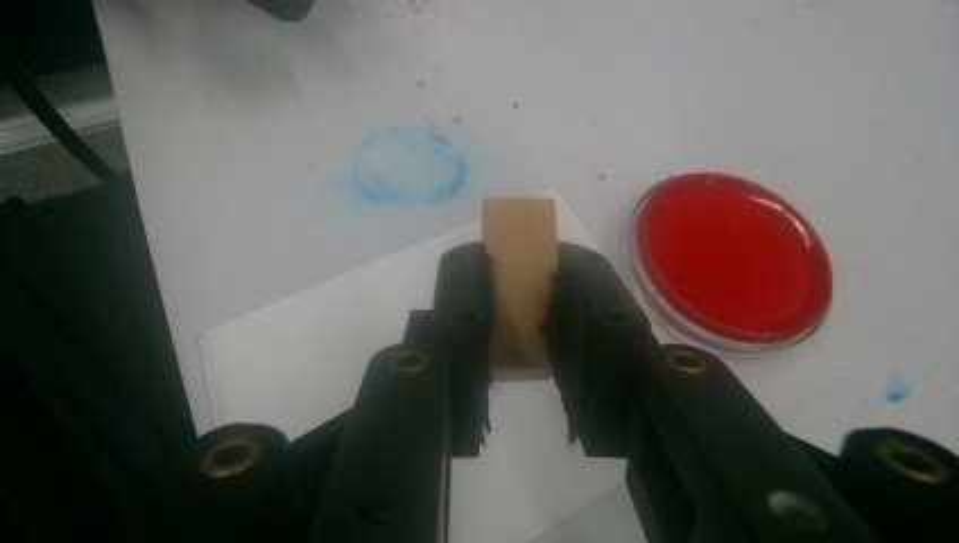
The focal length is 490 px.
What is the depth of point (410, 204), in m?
0.206
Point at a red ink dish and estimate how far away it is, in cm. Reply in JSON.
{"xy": [727, 252], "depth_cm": 19.0}
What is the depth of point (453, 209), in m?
0.206
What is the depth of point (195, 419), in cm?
15.8
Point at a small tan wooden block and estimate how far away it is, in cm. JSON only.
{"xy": [523, 288], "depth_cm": 10.5}
